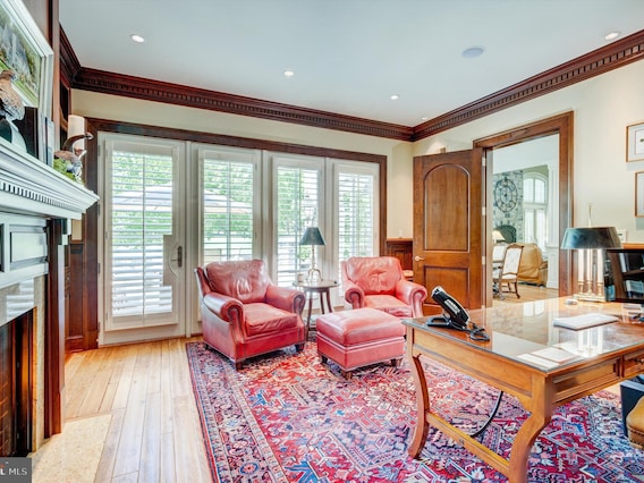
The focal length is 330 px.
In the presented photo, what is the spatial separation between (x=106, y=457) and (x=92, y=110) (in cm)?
332

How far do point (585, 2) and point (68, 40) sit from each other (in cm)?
421

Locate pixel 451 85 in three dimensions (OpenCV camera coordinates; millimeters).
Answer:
(1499, -1803, 3874)

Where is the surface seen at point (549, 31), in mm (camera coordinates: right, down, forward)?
(1914, -1773, 2838)

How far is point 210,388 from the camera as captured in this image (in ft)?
8.61

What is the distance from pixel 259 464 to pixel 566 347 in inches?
63.0

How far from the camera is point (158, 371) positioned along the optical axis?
2.97 m

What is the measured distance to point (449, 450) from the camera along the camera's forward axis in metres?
1.86

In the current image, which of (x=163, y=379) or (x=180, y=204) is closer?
(x=163, y=379)

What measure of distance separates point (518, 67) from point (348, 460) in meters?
3.91

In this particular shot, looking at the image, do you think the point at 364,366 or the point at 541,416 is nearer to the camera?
the point at 541,416

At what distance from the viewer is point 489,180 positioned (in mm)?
4478

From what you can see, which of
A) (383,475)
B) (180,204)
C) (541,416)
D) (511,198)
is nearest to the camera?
(541,416)

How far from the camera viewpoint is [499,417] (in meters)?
2.20

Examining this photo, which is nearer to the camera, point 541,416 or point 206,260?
point 541,416

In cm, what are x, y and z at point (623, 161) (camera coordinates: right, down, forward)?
(275, -73, 309)

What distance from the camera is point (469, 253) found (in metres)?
4.32

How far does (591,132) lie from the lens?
3302mm

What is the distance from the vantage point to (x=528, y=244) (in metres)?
7.67

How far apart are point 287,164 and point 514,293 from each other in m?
5.38

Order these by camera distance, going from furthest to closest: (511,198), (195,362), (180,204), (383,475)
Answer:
1. (511,198)
2. (180,204)
3. (195,362)
4. (383,475)

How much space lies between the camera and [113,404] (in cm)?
238

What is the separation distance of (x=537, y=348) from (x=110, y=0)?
348 cm
